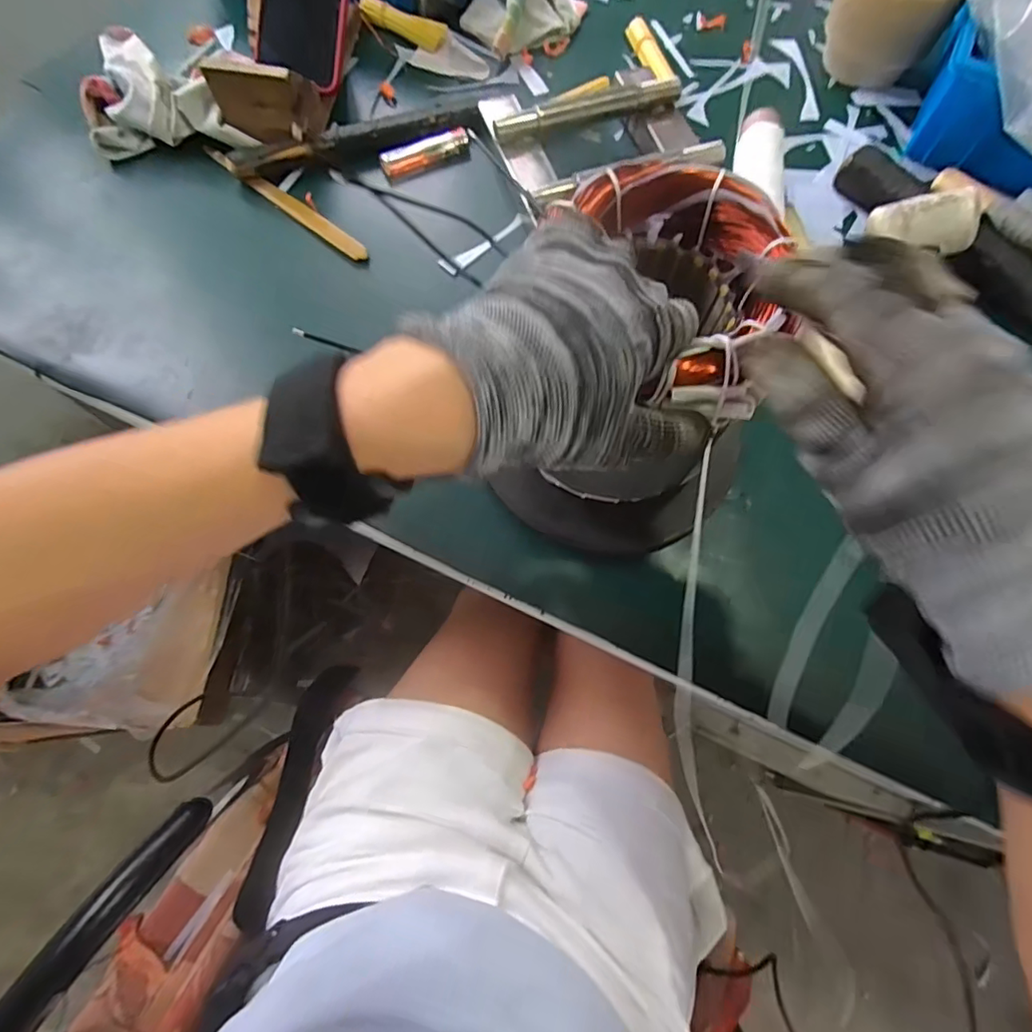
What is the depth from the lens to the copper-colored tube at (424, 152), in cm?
51.7
